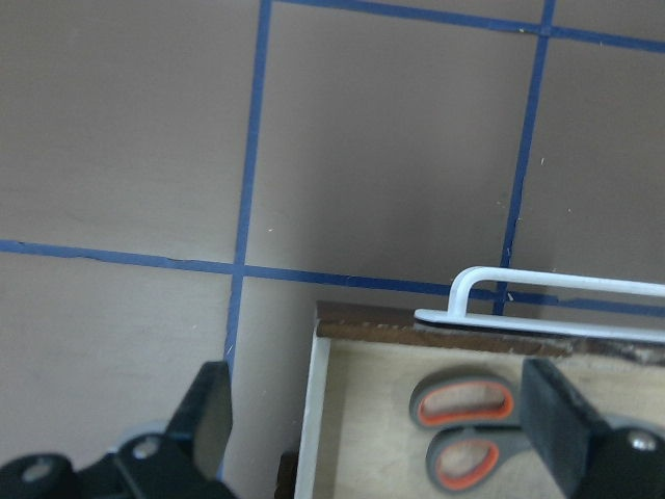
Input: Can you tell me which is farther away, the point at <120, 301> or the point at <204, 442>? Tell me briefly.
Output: I think the point at <120, 301>.
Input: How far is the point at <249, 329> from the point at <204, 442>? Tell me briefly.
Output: That's roughly 32.6 cm.
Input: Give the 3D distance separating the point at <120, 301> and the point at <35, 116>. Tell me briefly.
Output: That's roughly 17.3 cm.
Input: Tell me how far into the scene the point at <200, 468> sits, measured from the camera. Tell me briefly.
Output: It's 10.8 cm away.
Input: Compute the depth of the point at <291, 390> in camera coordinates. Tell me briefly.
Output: Close to 44.7 cm.
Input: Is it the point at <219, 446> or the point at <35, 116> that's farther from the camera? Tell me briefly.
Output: It would be the point at <35, 116>.
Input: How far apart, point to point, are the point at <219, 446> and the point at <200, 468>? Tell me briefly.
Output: Approximately 2.5 cm.
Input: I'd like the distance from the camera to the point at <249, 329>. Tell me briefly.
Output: Close to 43.9 cm.
